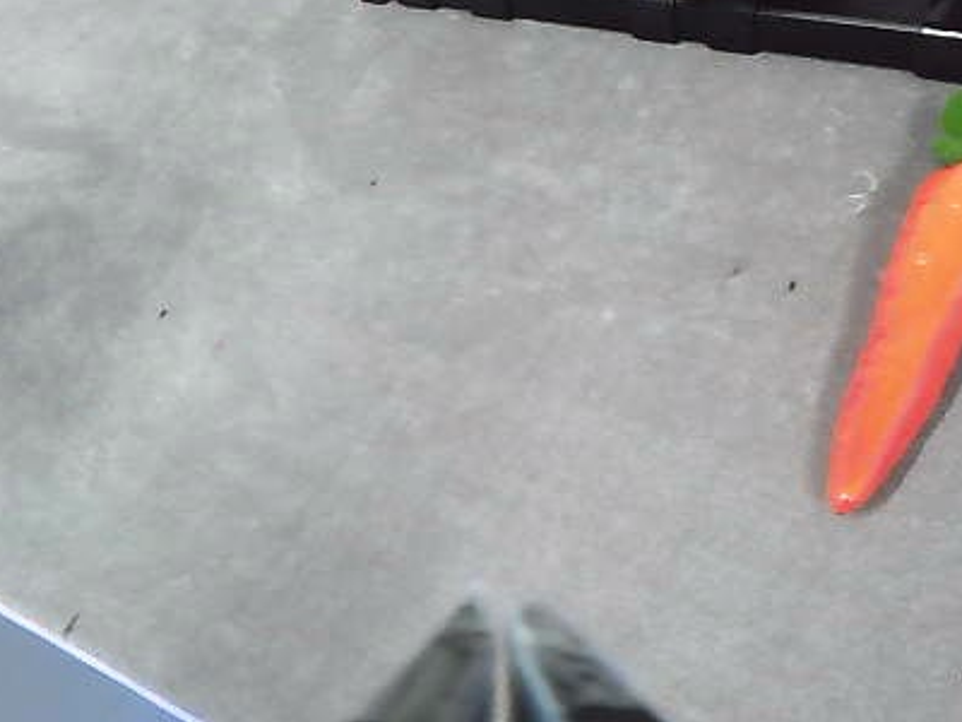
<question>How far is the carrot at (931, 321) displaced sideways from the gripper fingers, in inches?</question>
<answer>That's 6 inches to the right.</answer>
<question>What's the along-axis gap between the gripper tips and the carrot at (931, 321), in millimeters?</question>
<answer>It's 252 millimeters.</answer>
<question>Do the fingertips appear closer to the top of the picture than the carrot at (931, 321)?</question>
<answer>No.</answer>
